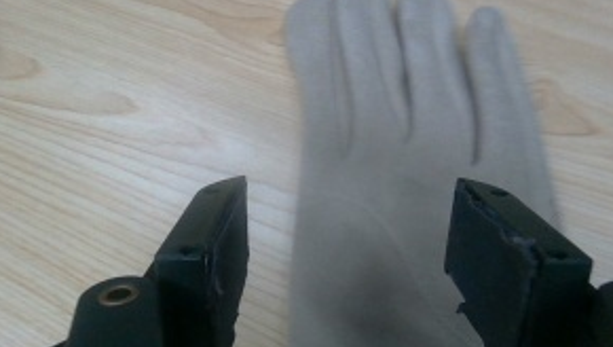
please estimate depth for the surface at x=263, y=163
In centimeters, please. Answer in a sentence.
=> The camera sees the surface at x=263, y=163 at a depth of 16.8 centimeters.
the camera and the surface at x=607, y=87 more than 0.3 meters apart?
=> no
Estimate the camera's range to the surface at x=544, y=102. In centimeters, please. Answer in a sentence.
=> The z-distance from the camera to the surface at x=544, y=102 is 17.9 centimeters.
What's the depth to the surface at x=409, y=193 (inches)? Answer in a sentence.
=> Measured from the camera, the surface at x=409, y=193 is 5.5 inches away.
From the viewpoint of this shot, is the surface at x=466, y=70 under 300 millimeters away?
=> yes
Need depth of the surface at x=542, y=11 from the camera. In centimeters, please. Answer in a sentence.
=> The range from the camera to the surface at x=542, y=11 is 20.1 centimeters.
